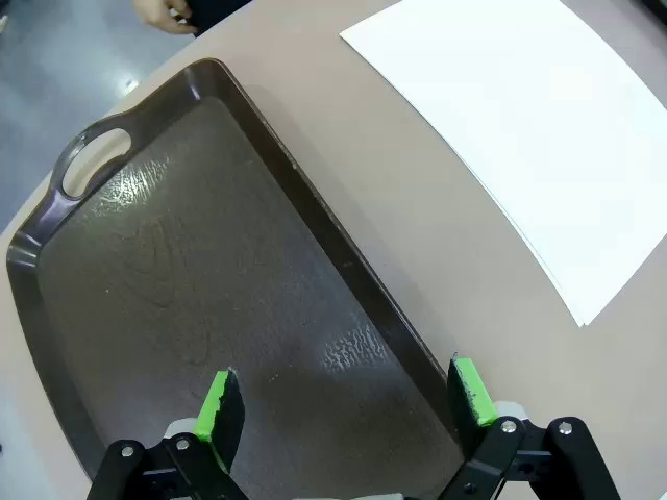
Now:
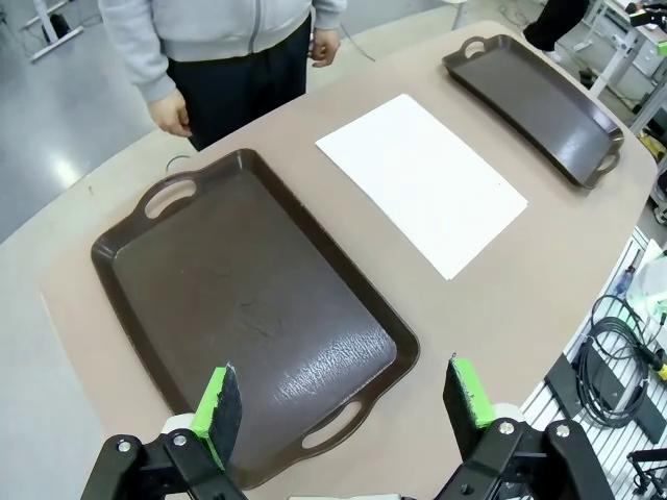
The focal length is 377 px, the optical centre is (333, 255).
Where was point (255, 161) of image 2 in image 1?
[220, 81]
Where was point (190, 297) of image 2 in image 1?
[119, 335]
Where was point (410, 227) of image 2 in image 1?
[523, 210]
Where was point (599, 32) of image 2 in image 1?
out of view
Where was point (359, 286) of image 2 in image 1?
[406, 349]
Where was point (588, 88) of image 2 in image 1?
out of view
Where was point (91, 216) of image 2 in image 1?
hidden
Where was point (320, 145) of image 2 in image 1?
[349, 38]
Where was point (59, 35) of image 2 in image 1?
out of view
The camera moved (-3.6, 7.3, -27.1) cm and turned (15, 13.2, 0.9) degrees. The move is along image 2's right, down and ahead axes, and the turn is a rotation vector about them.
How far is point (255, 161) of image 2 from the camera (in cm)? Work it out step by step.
In image 1: (220, 81)
Lens distortion: too large to triangulate
Estimated depth ~ 53.4 cm
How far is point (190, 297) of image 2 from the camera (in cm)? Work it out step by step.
In image 1: (119, 335)
Lens distortion: too large to triangulate
Estimated depth ~ 46.3 cm
